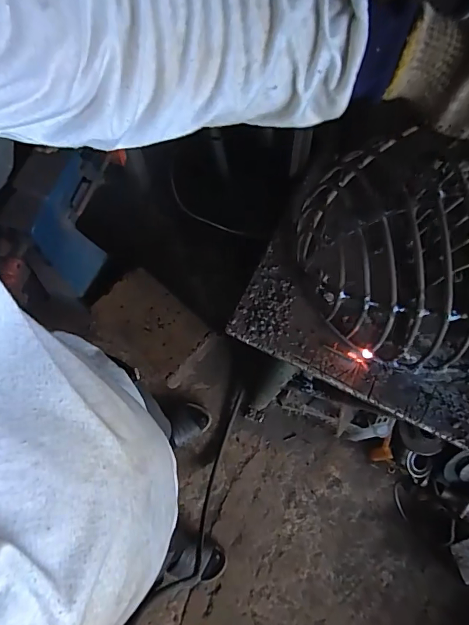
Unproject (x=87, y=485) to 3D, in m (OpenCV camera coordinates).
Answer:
(-0.087, 0.104, 0.254)

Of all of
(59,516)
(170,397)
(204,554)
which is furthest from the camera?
(170,397)

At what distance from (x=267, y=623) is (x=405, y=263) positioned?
1.071 metres

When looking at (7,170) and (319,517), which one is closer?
(7,170)

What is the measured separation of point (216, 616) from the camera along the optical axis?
1.078 m

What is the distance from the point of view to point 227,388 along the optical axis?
1.287 m

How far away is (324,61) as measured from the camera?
284 millimetres

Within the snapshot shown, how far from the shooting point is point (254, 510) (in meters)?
1.157

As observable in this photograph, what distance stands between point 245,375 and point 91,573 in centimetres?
105.1

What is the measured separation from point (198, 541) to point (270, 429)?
0.350 meters

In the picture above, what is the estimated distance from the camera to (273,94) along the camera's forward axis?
0.302 m

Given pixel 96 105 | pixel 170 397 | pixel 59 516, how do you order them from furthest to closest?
pixel 170 397 > pixel 96 105 > pixel 59 516

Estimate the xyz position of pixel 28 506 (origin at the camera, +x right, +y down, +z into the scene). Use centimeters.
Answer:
(-11.0, 10.4, 22.8)

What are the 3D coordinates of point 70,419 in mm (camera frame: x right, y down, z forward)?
(-99, 66, 263)

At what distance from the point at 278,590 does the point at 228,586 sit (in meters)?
0.131

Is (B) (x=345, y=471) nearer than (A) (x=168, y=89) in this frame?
No

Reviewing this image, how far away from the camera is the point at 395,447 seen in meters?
1.105

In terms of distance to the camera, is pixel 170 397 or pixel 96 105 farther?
pixel 170 397

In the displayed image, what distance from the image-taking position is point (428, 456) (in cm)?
108.4

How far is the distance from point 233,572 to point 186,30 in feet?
3.936

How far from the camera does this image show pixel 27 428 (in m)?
0.242

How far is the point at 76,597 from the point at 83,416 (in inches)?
3.88

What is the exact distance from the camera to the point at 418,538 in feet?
3.693
